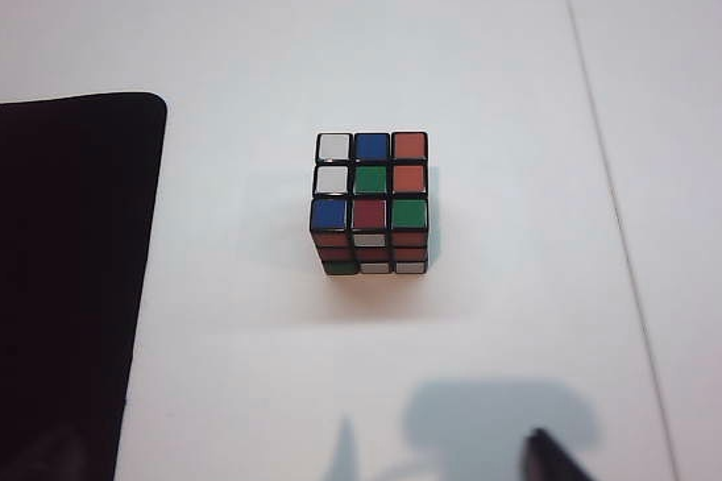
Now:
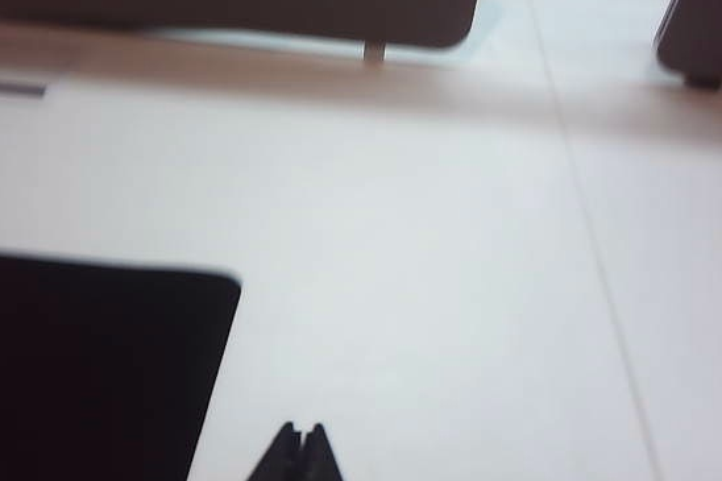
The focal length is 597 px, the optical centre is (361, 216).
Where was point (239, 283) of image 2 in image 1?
[161, 98]
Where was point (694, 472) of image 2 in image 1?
[663, 215]
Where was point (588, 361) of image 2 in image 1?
[550, 117]
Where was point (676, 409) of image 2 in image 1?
[647, 152]
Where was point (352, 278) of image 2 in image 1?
[285, 71]
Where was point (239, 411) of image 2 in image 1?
[180, 231]
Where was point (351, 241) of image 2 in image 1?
[280, 28]
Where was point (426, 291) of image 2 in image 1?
[368, 71]
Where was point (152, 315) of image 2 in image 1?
[73, 148]
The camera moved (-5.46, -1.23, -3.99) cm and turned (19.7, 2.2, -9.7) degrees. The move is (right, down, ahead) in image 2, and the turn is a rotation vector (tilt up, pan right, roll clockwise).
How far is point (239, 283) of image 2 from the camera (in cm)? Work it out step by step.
Same point in image 1: (161, 98)
Lens distortion: small
Without the rotation = (161, 98) rotated by (-19.7, -2.2, 9.7) degrees = (144, 270)
Parallax in x = 144 - 239 = -95 px
Pixels from centre = 144 - 361 = -217 px
Depth = (focal length × move right - pixels from centre × move ahead) / parallax = (597 × (-5.46) - (-217) × (-3.99)) / (-95) = (-3259.62 - 865.83) / (-95) = -4125.45 / (-95) = 43.4 cm
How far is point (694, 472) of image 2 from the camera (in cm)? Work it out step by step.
Same point in image 1: (663, 215)
Lens distortion: small
Without the rotation = (663, 215) rotated by (-19.7, -2.2, 9.7) degrees = (634, 479)
Parallax in x = 634 - 694 = -60 px
Pixels from centre = 634 - 361 = 273 px
Depth = (focal length × move right - pixels from centre × move ahead) / parallax = (597 × (-5.46) - 273 × (-3.99)) / (-60) = (-3259.62 - (-1089.27)) / (-60) = -2170.35 / (-60) = 36.2 cm
